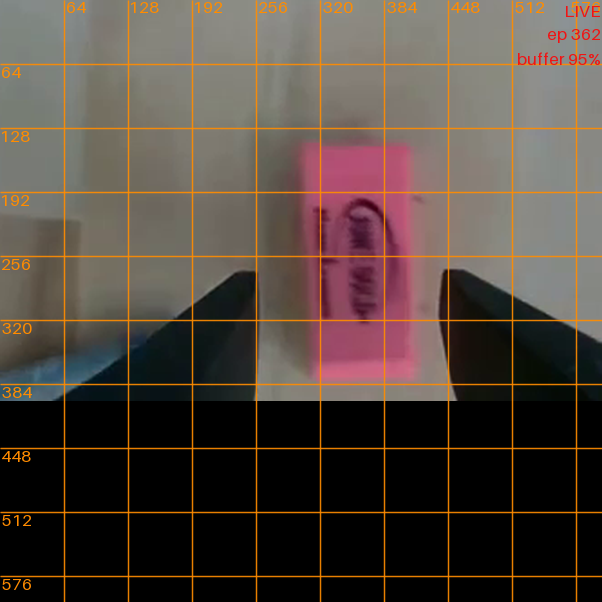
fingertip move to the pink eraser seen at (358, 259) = Right 0.0 inches; up 0.1 inches; forward 0.4 inches.
